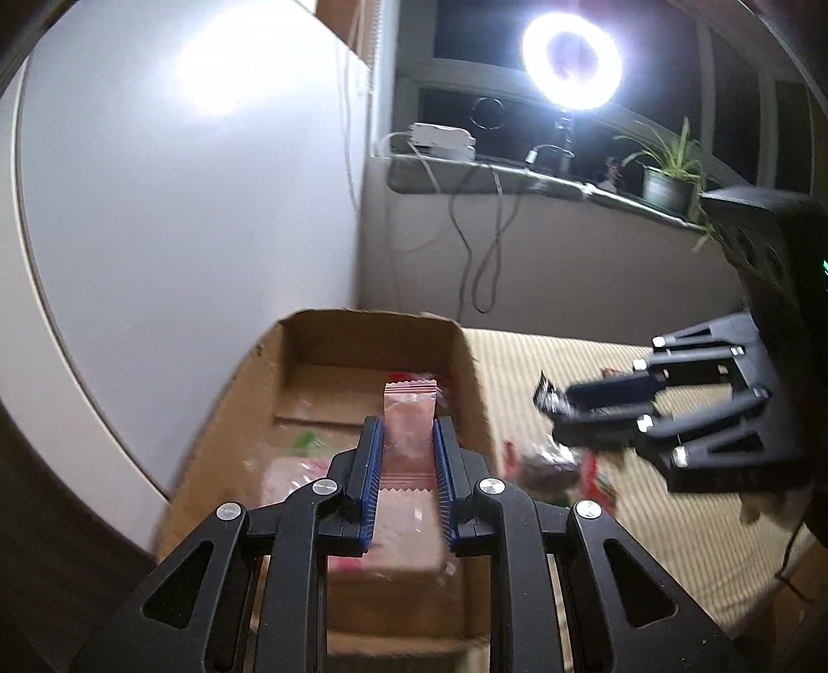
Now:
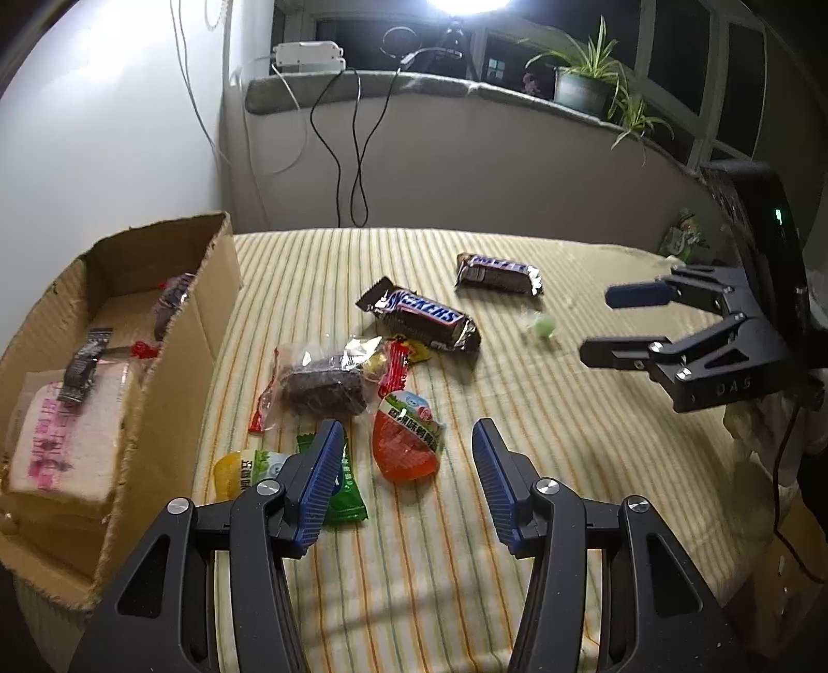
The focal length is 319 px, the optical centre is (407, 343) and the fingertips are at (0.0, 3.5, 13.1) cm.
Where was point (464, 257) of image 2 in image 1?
[609, 372]
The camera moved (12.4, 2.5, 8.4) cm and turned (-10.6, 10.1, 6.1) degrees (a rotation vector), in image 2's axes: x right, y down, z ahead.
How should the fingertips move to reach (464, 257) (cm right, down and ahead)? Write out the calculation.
Match in image 1: (609, 372)
Lens distortion: too large to triangulate
Estimated depth ≈ 25.6 cm
Right of the camera ≈ 4.8 cm
Down from the camera ≈ -7.2 cm
From the fingertips = (right, down, depth) − fingertips = (4.8, -7.2, 25.6) − (0.0, 3.5, 13.1) = (4.8, -10.7, 12.5) cm
Would the fingertips close on that exact spot? no
